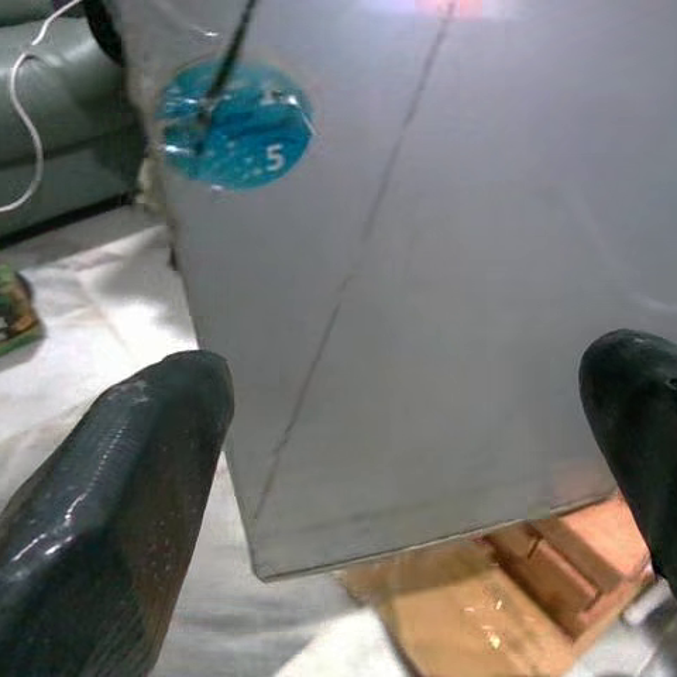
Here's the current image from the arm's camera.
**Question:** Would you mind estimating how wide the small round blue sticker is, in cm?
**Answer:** about 7.1 cm

